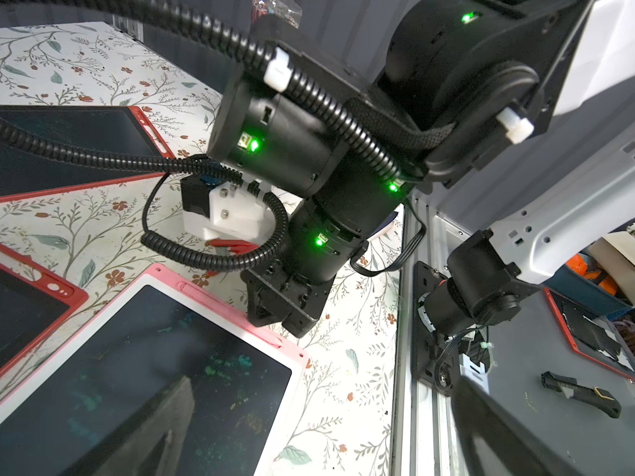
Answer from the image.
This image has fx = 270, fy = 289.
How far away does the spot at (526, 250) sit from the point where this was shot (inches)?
10.7 in
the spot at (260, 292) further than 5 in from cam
Yes
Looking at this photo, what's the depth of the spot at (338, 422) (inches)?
10.3 in
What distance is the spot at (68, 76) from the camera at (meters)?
0.394 m
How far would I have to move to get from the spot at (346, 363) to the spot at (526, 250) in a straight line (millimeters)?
220 mm
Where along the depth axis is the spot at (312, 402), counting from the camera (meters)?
0.263 m
